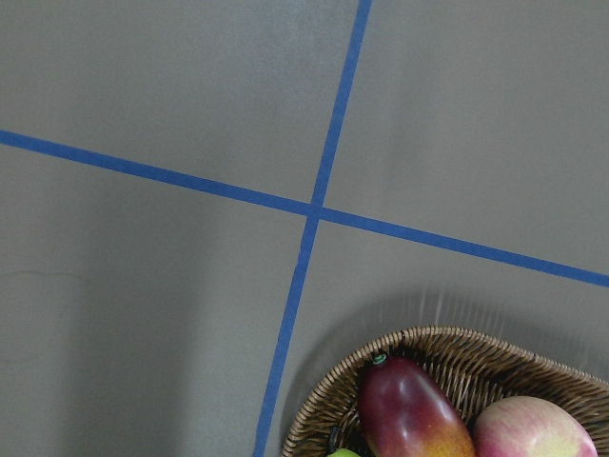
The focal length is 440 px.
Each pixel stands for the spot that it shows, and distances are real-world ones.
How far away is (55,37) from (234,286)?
0.23 metres

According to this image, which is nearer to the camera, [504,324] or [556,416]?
[556,416]

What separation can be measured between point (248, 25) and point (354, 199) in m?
0.16

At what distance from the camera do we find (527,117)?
376mm

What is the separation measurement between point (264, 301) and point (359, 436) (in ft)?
0.43

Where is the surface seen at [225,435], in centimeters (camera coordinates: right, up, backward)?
(-6.3, -16.5, -34.7)

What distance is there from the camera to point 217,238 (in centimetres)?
34.6

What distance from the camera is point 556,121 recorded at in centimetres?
37.9

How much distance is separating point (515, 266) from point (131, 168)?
32.5 cm

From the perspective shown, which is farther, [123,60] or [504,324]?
[504,324]

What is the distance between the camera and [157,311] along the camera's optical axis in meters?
0.34

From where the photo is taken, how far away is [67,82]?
1.093 feet

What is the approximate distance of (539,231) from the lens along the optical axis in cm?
37.8

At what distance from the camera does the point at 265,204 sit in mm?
350

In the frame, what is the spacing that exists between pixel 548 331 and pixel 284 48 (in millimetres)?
326

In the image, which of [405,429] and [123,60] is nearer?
[405,429]

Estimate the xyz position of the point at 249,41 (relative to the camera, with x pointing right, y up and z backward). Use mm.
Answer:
(-44, 148, -349)

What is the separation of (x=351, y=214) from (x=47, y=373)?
26.4 centimetres

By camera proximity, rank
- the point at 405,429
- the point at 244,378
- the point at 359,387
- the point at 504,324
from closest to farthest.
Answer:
the point at 405,429 → the point at 359,387 → the point at 244,378 → the point at 504,324

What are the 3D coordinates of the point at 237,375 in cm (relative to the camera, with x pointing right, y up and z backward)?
(-5.3, -11.8, -34.8)

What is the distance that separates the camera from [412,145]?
0.36 m

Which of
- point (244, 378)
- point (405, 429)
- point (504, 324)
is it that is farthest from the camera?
point (504, 324)

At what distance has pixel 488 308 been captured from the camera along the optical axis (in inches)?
14.64
